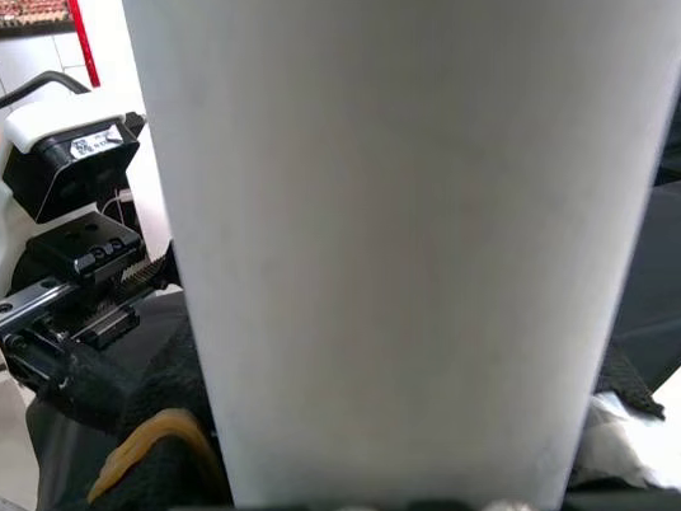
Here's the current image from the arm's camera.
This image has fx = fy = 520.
I want to know how far the point at (297, 476) is from the point at (536, 502). Answer in inches.
1.3 inches
Depth comparison between the point at (305, 319) and the point at (47, 137): which is farther?
The point at (47, 137)
The point at (297, 476) is less than 2 inches from camera, true?
Nope
What's the distance to the point at (544, 385) from the camera position, in inches?
2.5 inches
If you measured from the camera, would the point at (442, 102) or the point at (536, 502) be closer?
The point at (442, 102)
Guess how far the point at (398, 389) is from the lens. Answer in inches.
2.4 inches
Say how far the point at (47, 137) is from the point at (305, 319). Answer in inches.
6.1 inches
